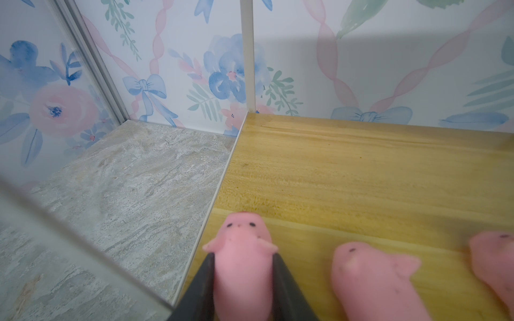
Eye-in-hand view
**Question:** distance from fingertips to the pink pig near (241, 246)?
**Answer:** 1.6 cm

